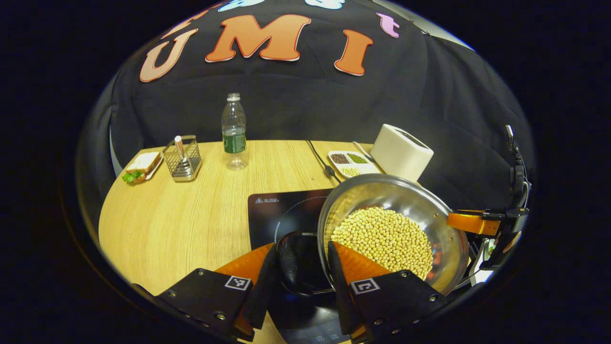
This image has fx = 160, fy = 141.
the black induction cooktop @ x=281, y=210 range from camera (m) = 0.25
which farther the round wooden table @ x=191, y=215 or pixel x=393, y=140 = pixel x=393, y=140
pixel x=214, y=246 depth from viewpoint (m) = 0.20
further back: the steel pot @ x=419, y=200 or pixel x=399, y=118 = pixel x=399, y=118
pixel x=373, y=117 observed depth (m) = 0.67
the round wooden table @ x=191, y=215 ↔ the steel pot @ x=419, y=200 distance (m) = 0.45
